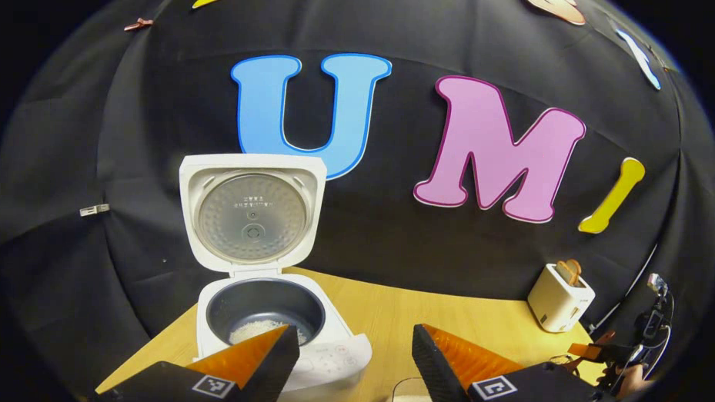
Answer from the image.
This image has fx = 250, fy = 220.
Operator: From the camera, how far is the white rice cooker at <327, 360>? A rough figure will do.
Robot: Relative to the camera, the white rice cooker at <327, 360> sits at a depth of 23 centimeters.
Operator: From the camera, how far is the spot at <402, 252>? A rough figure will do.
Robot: Relative to the camera, the spot at <402, 252> sits at a depth of 58 centimeters.
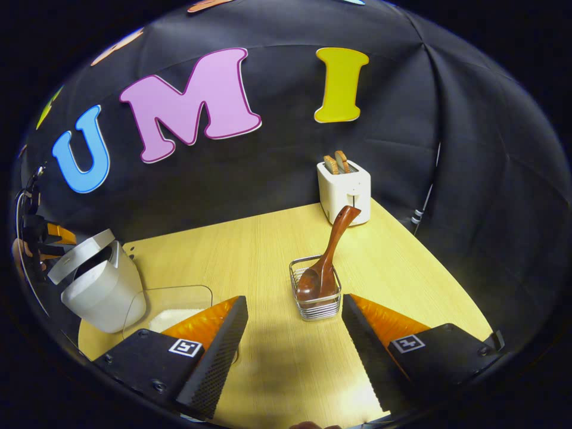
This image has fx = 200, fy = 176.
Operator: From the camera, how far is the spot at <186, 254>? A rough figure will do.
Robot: Relative to the camera, the spot at <186, 254> sits at a depth of 54 centimeters.
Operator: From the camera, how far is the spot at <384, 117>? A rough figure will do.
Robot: Relative to the camera, the spot at <384, 117> sits at a depth of 50 centimeters.
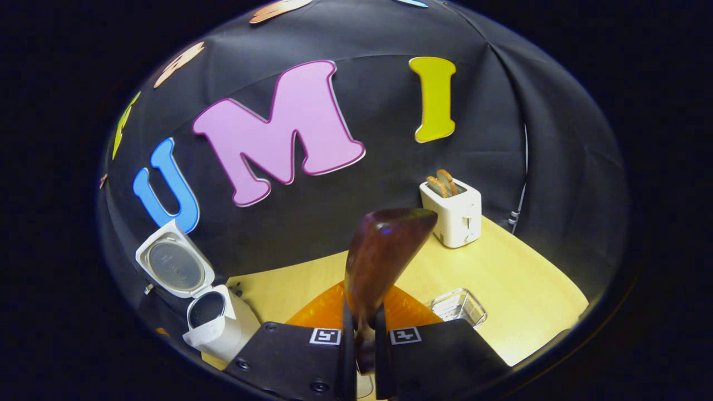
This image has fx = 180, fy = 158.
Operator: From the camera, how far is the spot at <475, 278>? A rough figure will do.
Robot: Relative to the camera, the spot at <475, 278> sits at a depth of 33 centimeters.
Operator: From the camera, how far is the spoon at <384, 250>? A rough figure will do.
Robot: Relative to the camera, the spoon at <384, 250> sits at a depth of 6 centimeters.
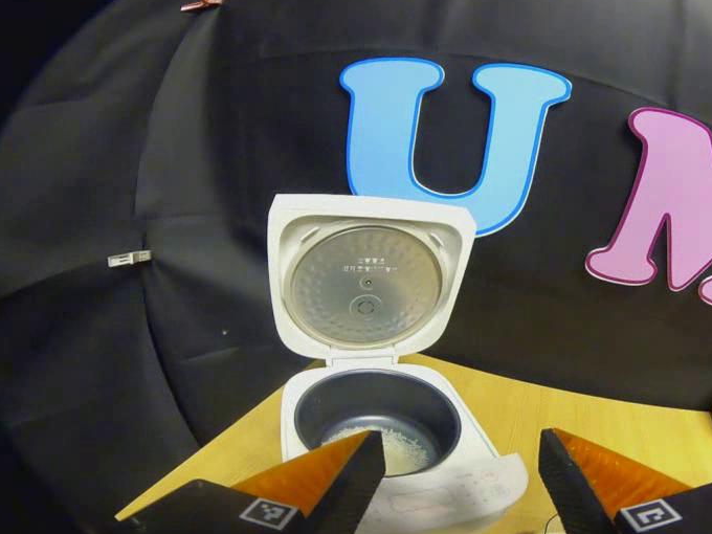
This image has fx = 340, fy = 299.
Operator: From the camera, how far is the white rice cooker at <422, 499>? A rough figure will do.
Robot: Relative to the camera, the white rice cooker at <422, 499> sits at a depth of 21 centimeters.
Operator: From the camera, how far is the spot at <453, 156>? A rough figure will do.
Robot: Relative to the camera, the spot at <453, 156> sits at a depth of 43 centimeters.
